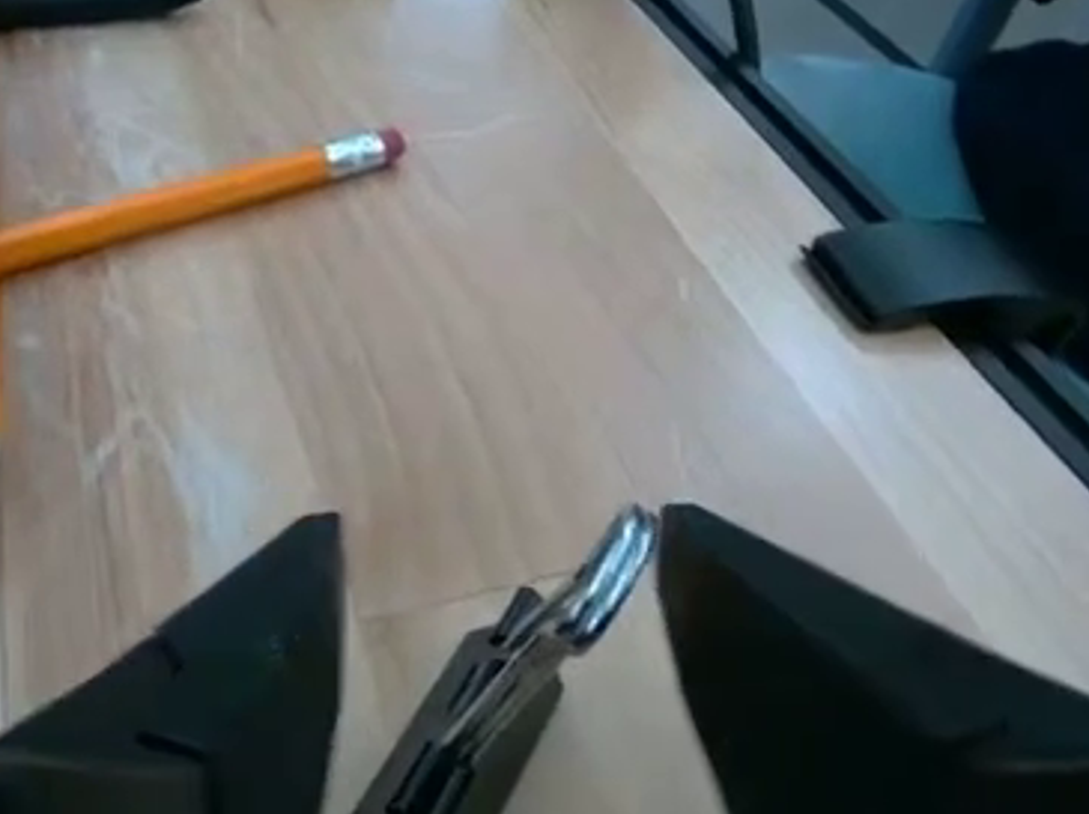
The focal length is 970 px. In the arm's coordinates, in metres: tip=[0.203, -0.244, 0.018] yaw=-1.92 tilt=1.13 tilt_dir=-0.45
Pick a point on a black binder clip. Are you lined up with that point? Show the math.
Black binder clip: pixel (493, 717)
Going straight down, the gripper lands at: (435, 660)
Offset right in the picture ≈ 0.004 m
Offset up in the picture ≈ -0.012 m
Picture right, in the arm's axes = (cos(yaw), sin(yaw)) = (cos(-1.92), sin(-1.92)) = (-0.342, -0.940)
Picture up, in the arm's axes = (-sin(yaw), cos(yaw)) = (0.940, -0.342)
Move = offset right × picture right + offset up × picture up = 0.004 × (-0.342, -0.940) + (-0.012) × (0.940, -0.342) = (-0.013, 0.000) m
Goal = tip + move = (0.203, -0.244) + (-0.013, 0.000) = (0.190, -0.244) m
Length of the move = √((-0.013)² + 0.000²) = 0.013 m
Lined up (within 0.02 m)? 0.013 < 0.02, so yes
